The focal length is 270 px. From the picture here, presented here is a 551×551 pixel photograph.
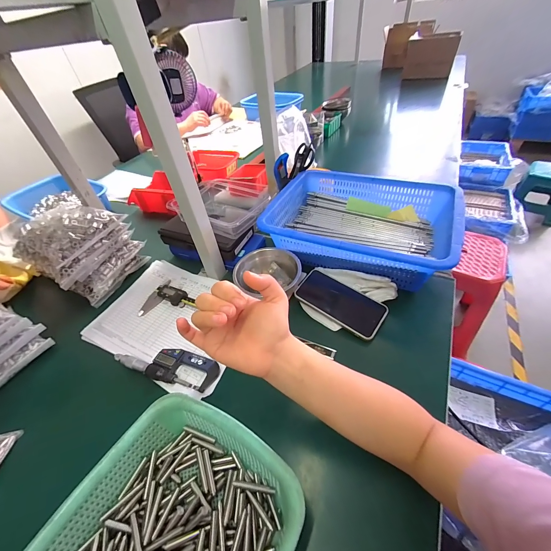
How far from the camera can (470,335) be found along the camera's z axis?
1034mm

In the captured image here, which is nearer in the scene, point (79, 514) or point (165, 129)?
point (79, 514)

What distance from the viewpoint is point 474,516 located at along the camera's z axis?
203 mm

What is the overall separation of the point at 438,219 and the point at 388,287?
20.5 centimetres

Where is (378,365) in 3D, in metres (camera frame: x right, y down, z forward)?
(0.167, 0.145, 0.432)

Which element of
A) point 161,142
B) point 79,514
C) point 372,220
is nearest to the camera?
point 79,514

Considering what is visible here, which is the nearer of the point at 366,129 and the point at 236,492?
the point at 236,492

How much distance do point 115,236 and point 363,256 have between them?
496 millimetres

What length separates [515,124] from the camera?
168.3 cm

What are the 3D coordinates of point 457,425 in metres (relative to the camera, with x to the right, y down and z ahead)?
(0.435, 0.359, 0.639)

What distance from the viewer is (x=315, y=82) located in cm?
227.4

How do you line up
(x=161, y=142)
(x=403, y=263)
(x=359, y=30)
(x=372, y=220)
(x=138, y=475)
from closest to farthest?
1. (x=138, y=475)
2. (x=161, y=142)
3. (x=403, y=263)
4. (x=372, y=220)
5. (x=359, y=30)

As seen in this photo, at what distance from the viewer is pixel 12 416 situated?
1.459 ft

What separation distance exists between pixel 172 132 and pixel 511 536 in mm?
519

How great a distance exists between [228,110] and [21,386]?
4.120 ft

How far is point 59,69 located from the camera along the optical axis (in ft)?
3.726

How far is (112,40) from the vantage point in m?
0.301

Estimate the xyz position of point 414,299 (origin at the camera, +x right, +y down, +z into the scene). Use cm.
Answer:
(24.5, 4.1, 46.9)

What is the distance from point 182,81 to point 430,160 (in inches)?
54.49

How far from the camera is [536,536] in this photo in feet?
0.551

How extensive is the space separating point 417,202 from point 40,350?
0.797 metres

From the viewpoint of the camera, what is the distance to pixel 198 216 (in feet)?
1.517

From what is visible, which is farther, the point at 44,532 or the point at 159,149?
the point at 159,149
